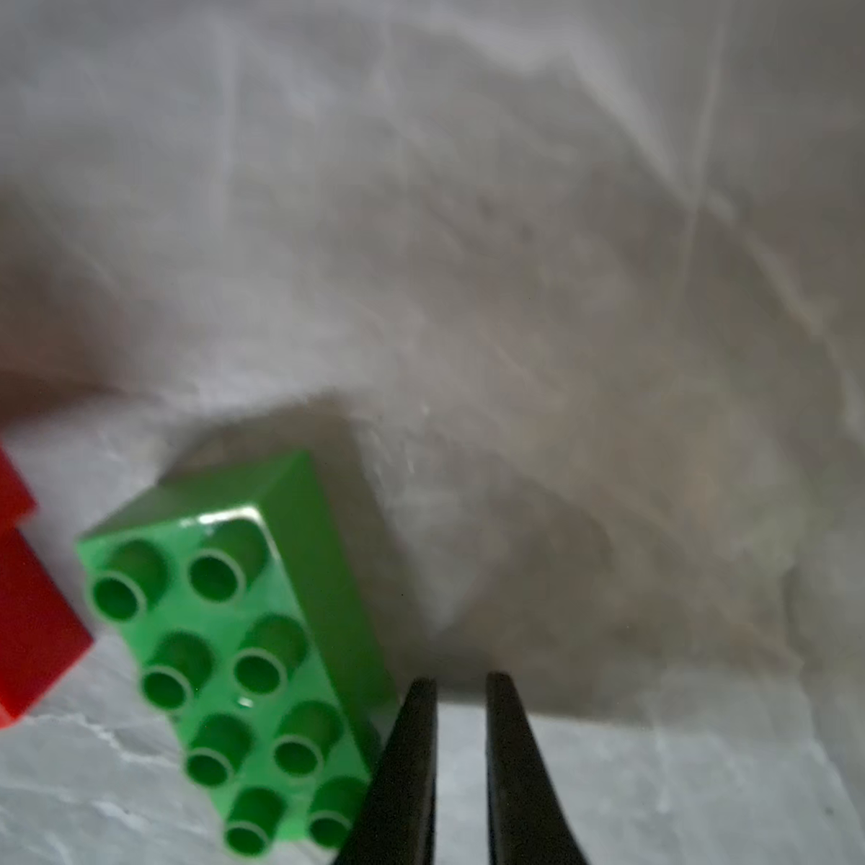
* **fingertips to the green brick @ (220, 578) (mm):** 51
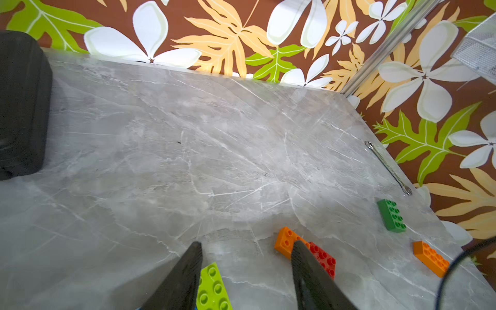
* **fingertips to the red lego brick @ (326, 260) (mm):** 240
